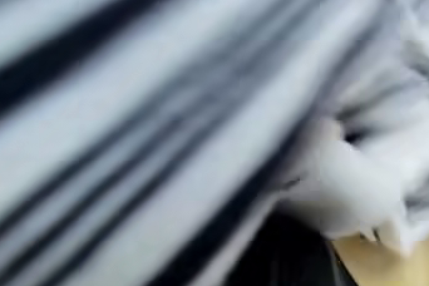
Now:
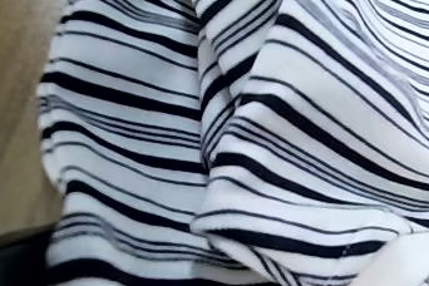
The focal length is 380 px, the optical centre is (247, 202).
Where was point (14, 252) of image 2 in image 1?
on the gripper
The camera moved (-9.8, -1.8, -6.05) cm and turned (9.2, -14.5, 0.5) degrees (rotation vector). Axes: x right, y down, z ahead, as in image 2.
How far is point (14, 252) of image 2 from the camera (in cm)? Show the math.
In image 1: it moves with the camera, so can't triangulate
Depth ≈ 6.8 cm
